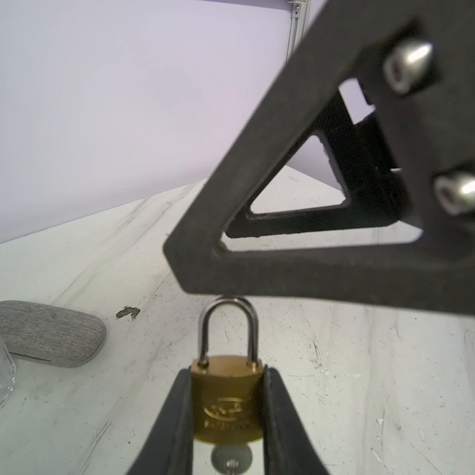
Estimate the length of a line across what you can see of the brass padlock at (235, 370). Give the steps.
Actual span ≈ 2.3 cm
Endpoints: (190, 370), (263, 370)
Span in pixels = 263 − 190 = 73 px
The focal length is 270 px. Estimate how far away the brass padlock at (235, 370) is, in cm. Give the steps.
Distance from the camera = focal length × actual span / span in pixels = 270 × 2.3 / 73 = 8.5 cm
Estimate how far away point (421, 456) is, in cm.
26.3
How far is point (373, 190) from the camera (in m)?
0.12
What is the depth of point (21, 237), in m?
0.52
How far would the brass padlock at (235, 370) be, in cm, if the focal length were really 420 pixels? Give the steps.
Distance from the camera = focal length × actual span / span in pixels = 420 × 2.3 / 73 = 13.2 cm
